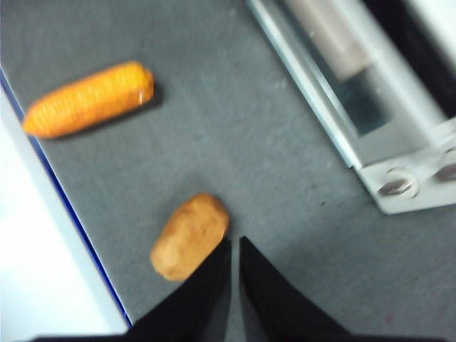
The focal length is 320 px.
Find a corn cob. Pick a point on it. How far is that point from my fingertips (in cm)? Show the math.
Where the fingertips would meet: at (236, 247), depth ≈ 12.3 cm
Corn cob: at (89, 98), depth ≈ 32.5 cm
Ahead = object depth - fingertip depth = 32.5 - 12.3 = 20.2 cm
Right of the fingertips ≈ -14.6 cm
Down from the fingertips ≈ -10.1 cm
Straight-line distance = sqrt(ahead^2 + right^2 + down^2) = sqrt(20.2^2 + (-14.6)^2 + (-10.1)^2) = 26.9 cm
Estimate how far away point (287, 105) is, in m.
0.43
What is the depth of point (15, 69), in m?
0.35
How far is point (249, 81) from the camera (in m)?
0.42
